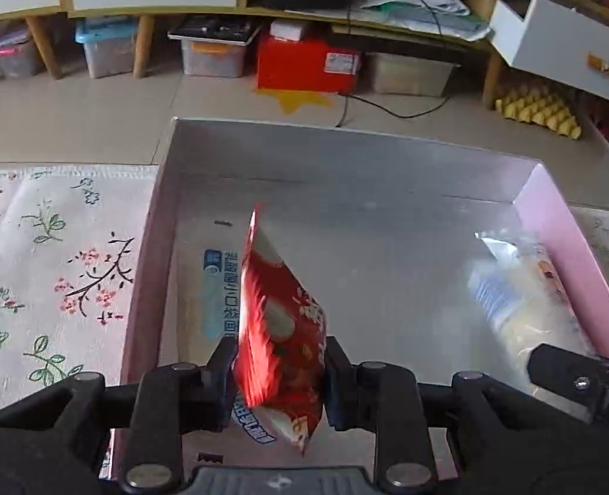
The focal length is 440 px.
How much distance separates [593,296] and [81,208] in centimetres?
29.5

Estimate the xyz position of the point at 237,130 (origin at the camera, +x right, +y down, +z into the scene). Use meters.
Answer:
(-0.036, -0.063, 0.230)

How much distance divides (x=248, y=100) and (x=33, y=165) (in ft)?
1.48

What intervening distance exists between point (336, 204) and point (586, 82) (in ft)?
2.69

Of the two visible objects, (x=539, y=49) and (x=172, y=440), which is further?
(x=539, y=49)

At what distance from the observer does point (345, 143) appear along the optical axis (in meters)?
0.24

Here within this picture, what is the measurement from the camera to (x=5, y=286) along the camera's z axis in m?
0.19

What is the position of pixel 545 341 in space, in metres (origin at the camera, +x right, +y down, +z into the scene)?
(0.124, 0.048, 0.197)

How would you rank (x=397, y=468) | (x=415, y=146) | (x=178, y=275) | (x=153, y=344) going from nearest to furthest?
(x=397, y=468) < (x=153, y=344) < (x=178, y=275) < (x=415, y=146)

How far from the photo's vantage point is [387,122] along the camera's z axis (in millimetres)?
882

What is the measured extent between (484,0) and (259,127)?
0.82m

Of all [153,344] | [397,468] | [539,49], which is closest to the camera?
[397,468]

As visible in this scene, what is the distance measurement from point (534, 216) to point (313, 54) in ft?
2.31

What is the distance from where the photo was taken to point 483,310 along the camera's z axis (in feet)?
0.74

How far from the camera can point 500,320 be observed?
20.5cm

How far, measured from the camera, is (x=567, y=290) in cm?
22.8

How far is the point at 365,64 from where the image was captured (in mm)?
930

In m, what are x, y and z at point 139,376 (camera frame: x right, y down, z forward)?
(-0.057, 0.045, 0.141)

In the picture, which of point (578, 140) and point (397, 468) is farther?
point (578, 140)

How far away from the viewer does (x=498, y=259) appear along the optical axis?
24.0cm

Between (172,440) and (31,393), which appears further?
(31,393)

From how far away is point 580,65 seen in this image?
0.71 m

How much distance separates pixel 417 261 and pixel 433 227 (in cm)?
3.2
